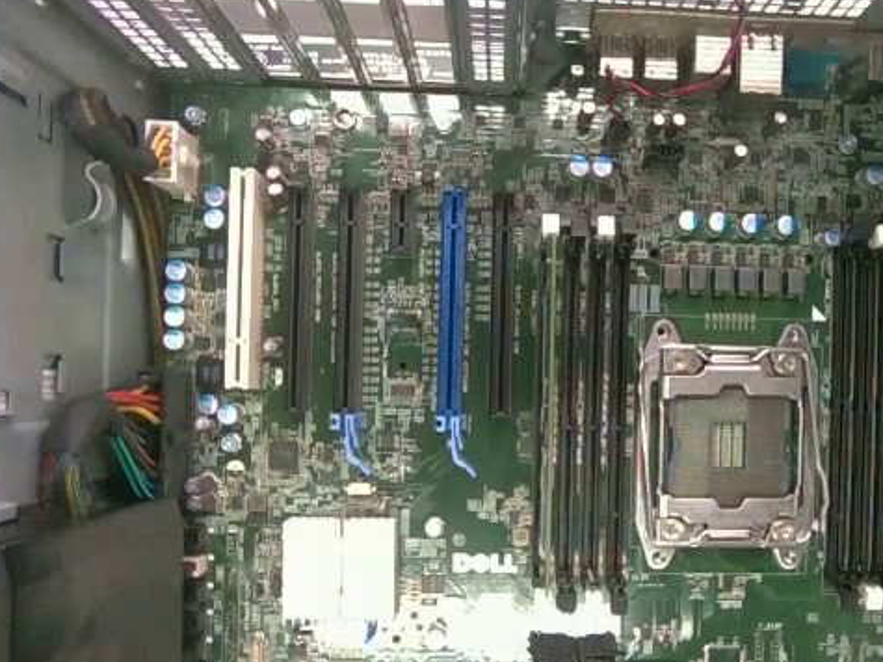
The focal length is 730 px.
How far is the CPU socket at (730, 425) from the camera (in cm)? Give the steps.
Real span ≈ 8.3 cm
Edges: (730, 346), (730, 547)
Span in the image = 547 − 346 = 201 px
Distance = focal length × real span ÷ span in the image = 730 × 8.3 ÷ 201 = 30.1 cm
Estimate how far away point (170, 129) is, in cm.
27.2
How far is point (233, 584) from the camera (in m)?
0.30
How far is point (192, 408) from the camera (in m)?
0.29
